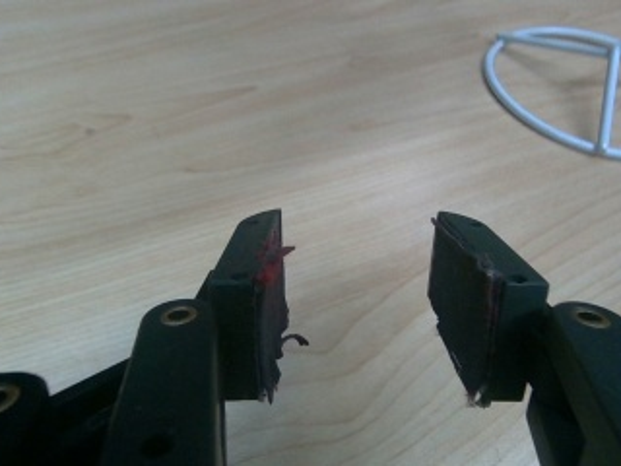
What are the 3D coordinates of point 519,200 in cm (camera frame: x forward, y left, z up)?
(20.8, -10.5, 1.6)

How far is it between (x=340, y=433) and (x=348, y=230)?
8.6 centimetres

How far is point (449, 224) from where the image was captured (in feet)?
0.31

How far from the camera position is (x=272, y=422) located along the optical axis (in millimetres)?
141

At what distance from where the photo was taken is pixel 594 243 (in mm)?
195

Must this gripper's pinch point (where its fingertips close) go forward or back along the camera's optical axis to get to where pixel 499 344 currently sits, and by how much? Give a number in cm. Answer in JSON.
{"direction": "back", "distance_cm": 3.7}

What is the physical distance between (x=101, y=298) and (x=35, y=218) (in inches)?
2.11

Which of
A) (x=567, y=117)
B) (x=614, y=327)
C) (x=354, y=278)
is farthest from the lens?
(x=567, y=117)

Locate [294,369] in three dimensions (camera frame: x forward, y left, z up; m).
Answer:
(0.152, 0.006, -0.049)

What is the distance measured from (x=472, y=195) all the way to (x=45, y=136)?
21.7 centimetres

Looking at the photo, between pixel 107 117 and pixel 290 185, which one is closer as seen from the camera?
pixel 290 185

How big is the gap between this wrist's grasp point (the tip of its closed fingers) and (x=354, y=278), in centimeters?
6.4

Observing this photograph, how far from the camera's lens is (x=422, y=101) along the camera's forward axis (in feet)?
0.82

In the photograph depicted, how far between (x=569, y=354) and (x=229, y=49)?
10.47 inches

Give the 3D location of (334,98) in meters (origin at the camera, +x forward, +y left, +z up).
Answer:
(0.248, -0.014, 0.079)

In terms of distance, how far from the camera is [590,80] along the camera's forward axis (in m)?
0.28

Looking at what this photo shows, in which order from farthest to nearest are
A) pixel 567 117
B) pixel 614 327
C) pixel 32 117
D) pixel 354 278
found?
pixel 567 117 → pixel 32 117 → pixel 354 278 → pixel 614 327

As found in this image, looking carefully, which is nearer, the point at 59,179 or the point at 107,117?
the point at 59,179

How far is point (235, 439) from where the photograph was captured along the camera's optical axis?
5.39 inches

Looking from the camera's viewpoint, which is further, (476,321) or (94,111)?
(94,111)

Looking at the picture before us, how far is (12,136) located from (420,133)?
0.21 metres

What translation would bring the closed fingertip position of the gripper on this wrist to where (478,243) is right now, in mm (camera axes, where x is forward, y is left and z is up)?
(-27, -23, 5)

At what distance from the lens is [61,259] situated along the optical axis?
173 millimetres

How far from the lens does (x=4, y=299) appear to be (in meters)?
0.16

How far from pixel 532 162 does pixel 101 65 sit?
10.01 inches

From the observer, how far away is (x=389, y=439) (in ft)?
0.46

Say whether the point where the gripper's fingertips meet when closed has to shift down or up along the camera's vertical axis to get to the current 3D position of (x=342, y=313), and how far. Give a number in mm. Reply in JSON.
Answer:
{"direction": "down", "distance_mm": 24}
